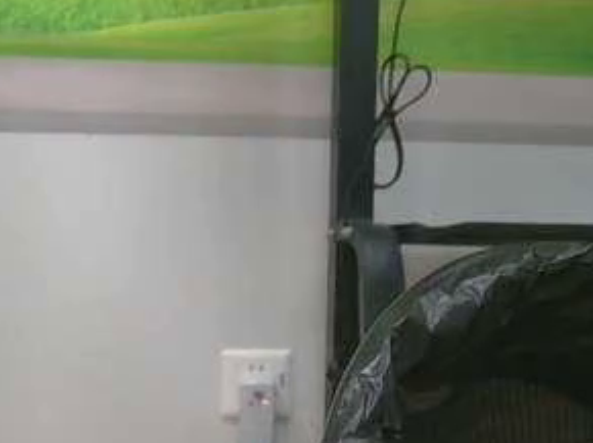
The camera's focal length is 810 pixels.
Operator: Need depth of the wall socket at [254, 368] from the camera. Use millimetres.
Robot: ~971 millimetres
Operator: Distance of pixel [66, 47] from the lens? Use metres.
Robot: ~0.958 metres
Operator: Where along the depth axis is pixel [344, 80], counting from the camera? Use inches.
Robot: ~33.8 inches
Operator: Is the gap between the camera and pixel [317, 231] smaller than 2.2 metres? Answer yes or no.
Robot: yes
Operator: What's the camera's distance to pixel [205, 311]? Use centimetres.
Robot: ~97.4 centimetres
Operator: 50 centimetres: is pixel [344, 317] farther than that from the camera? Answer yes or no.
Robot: yes
